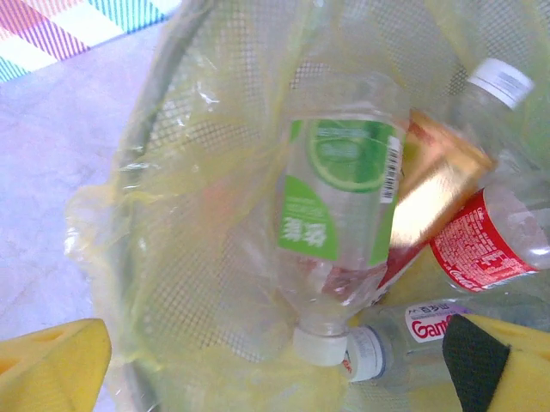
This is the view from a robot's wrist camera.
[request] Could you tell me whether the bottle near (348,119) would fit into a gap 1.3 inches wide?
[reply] no
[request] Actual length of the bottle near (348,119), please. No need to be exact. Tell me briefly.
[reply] Estimated 6 inches.
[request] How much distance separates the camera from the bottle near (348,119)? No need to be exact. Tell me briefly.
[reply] Approximately 7 inches.
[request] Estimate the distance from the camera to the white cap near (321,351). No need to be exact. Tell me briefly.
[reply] Roughly 7 inches.
